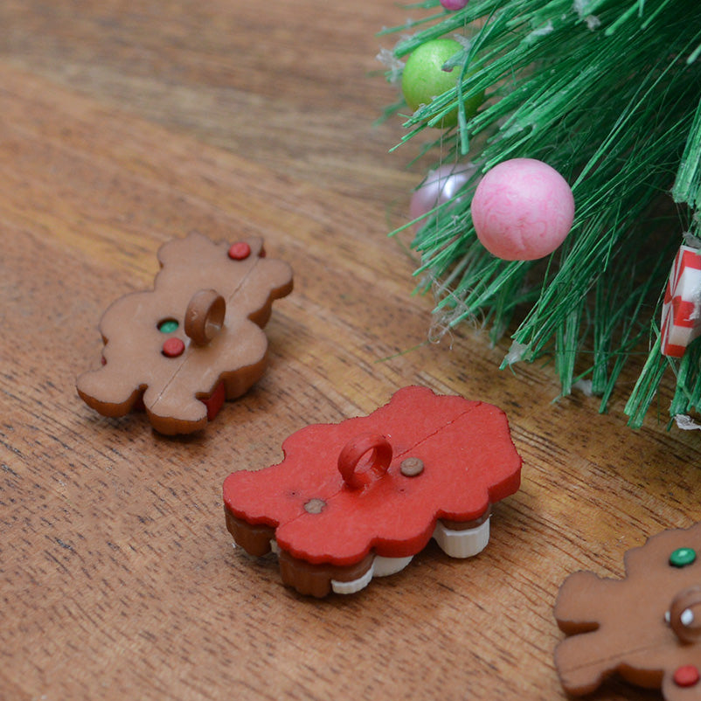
A straight line from the brown bear-shaped button at (699, 623) to the spot at pixel (174, 319) would be 59mm long.
The camera sees the gingerbread bear button at (376, 490) at a depth of 135mm.
distance from the red and white striped ornament at (685, 302) to the light green ornament ball at (434, 78) is roughly 34mm
The red and white striped ornament appears at a camera distance of 132mm.
Looking through the camera, the brown bear-shaped button at (699, 623) is about 122mm away.
From the gingerbread bear button at (376, 490) to the spot at pixel (225, 419) it is 21mm.
